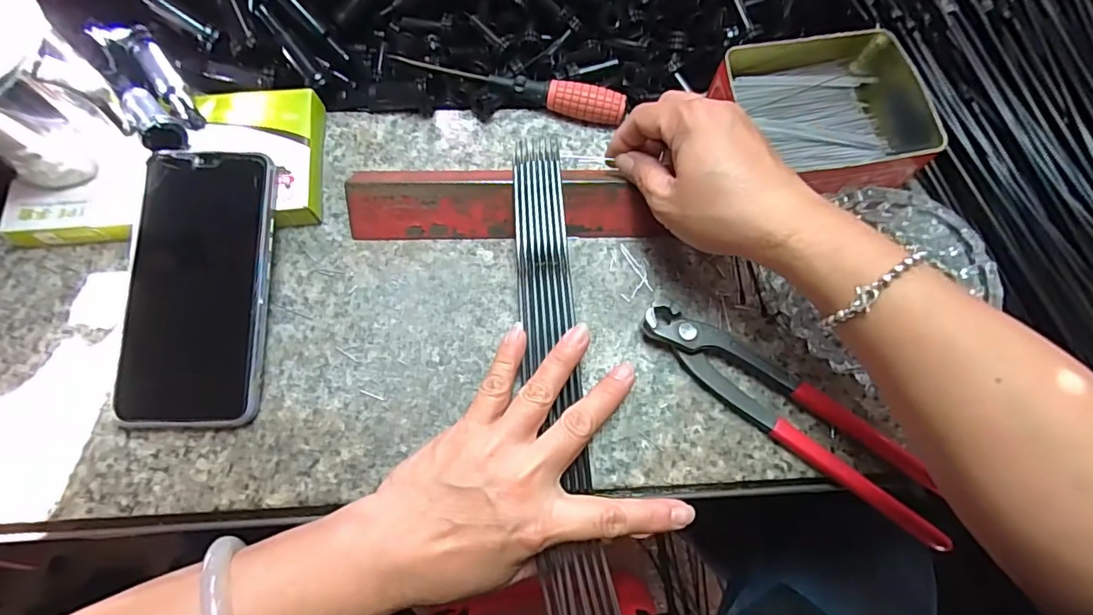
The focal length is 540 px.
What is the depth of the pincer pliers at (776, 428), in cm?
30.7
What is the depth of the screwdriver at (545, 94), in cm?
37.0
